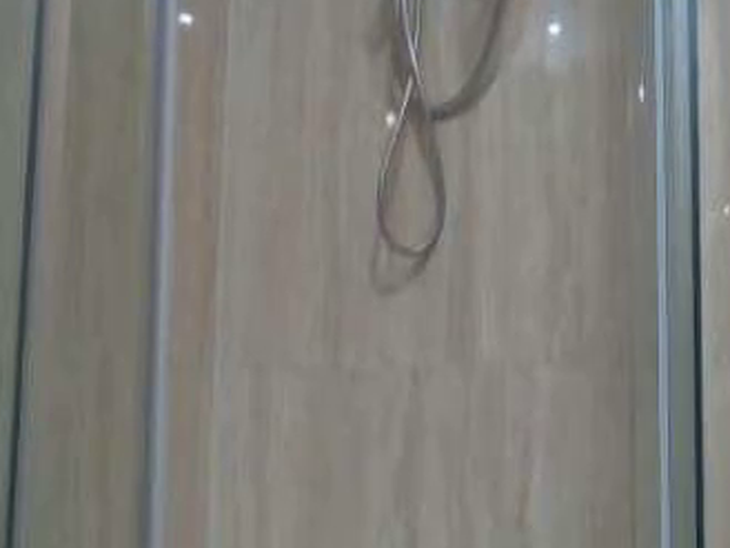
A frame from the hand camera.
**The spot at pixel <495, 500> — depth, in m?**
Roughly 1.222 m

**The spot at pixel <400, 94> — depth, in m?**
Roughly 1.410 m

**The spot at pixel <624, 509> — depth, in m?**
Roughly 1.151 m

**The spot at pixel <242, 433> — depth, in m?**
Roughly 1.393 m

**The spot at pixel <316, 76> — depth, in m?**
Roughly 1.476 m

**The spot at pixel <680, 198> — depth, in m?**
Roughly 0.797 m

